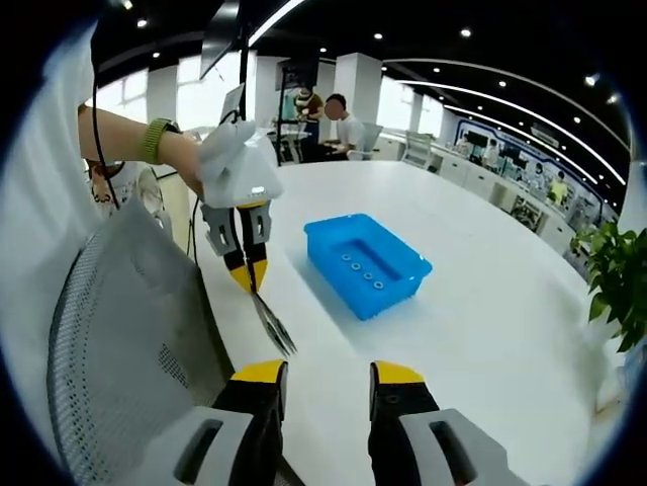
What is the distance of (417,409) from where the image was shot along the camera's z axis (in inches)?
2.19

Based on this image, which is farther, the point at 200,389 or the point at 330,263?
the point at 330,263

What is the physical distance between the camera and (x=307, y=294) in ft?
0.94

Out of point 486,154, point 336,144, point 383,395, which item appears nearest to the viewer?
point 383,395

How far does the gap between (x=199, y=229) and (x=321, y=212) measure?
276mm

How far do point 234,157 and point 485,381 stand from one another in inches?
14.46

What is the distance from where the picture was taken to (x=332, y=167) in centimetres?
82.2

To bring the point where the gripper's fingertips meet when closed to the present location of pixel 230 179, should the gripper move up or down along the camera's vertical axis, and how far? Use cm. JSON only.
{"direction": "up", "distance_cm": 12.5}

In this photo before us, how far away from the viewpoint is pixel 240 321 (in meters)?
0.24

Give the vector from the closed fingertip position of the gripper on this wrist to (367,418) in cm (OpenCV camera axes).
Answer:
(3.6, 9.3, 3.7)

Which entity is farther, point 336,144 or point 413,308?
point 336,144

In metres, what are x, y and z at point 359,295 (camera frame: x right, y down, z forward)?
(0.038, 0.042, 0.242)

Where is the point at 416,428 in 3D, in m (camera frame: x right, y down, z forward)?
(0.027, 0.051, 0.045)

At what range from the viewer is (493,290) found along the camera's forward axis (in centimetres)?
32.0

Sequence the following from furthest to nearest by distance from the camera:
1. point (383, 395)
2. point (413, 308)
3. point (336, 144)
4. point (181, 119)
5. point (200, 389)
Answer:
point (181, 119) → point (336, 144) → point (413, 308) → point (200, 389) → point (383, 395)

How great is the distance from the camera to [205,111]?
2.86 meters

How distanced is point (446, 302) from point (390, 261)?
0.370 feet

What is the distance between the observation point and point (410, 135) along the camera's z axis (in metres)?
2.47

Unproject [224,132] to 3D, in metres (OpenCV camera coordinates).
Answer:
(-0.077, -0.097, 0.130)

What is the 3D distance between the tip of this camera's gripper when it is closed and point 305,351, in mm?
106

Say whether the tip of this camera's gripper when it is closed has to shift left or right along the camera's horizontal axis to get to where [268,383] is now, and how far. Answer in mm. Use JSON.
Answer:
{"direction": "left", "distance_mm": 29}

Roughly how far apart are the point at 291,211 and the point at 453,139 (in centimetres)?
749.7

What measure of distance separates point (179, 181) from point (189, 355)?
3.84 metres

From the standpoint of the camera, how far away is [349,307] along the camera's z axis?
27.5cm

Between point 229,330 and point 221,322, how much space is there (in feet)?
0.06

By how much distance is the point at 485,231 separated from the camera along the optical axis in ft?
1.73

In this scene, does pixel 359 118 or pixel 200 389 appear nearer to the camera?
pixel 200 389
